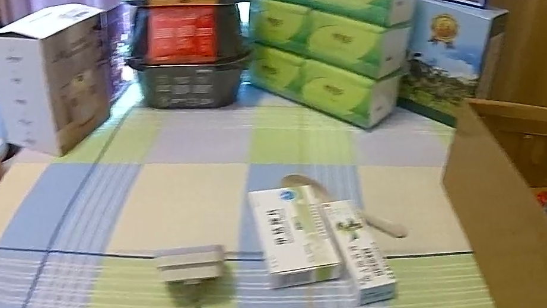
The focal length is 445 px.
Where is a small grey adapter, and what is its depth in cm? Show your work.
Location: (192, 264)
Opposite edges: (156, 269), (225, 261)
Size in the image = √((225 − 156)² + (269 − 261)²) = 69 px
Physical size ≈ 6.2 cm
Depth = focal length × physical size / size in the image = 445 × 6.2 / 69 = 40.0 cm
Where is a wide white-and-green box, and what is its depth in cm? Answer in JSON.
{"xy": [296, 237], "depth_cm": 44.6}
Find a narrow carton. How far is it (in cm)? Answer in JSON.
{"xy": [367, 258], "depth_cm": 42.9}
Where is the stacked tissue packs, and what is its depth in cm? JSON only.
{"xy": [334, 35], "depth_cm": 62.3}
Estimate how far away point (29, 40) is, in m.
0.45
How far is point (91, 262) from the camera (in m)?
0.42
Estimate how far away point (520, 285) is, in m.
0.37
